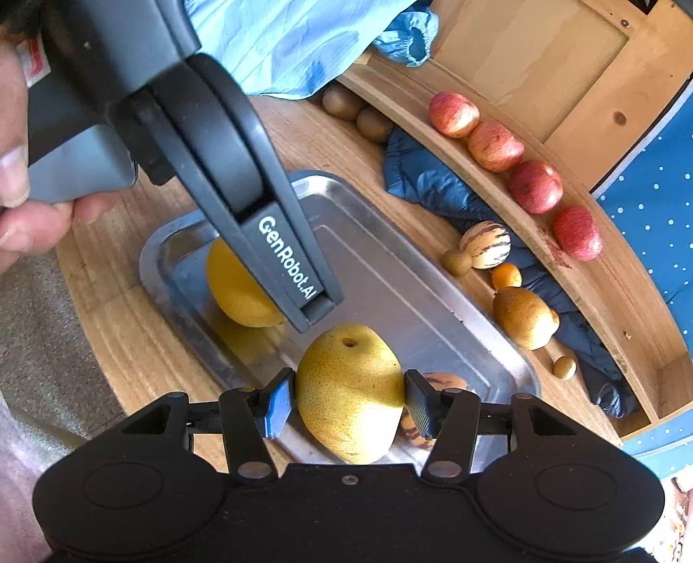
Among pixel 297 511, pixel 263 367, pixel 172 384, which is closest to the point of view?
pixel 297 511

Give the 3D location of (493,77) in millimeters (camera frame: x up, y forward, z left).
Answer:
(311, 345, -200)

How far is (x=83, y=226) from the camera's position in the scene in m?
0.169

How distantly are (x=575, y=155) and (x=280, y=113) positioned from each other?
387 mm

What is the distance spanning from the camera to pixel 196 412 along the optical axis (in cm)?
8.5

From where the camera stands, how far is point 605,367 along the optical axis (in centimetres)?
30.8

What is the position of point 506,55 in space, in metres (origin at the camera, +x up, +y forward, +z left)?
(0.336, 0.313, -0.215)

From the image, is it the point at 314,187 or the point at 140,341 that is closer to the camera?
the point at 140,341

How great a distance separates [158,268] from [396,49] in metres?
0.399

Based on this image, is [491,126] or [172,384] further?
[491,126]

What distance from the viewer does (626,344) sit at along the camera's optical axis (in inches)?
11.64

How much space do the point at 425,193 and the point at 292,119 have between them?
18.9 cm

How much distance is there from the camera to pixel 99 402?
0.642 m

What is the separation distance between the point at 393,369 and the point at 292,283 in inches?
2.57

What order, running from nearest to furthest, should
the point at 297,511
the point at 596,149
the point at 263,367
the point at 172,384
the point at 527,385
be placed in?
the point at 297,511, the point at 172,384, the point at 263,367, the point at 527,385, the point at 596,149

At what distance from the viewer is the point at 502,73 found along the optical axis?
0.332 meters

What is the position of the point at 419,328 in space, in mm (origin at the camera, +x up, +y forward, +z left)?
(-24, 251, -54)

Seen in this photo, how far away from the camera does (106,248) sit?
17.1 centimetres

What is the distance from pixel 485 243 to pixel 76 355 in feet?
3.319

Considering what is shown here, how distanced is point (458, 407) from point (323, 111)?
1.436 feet

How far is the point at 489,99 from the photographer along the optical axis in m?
0.366

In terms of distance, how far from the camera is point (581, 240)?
29.8cm
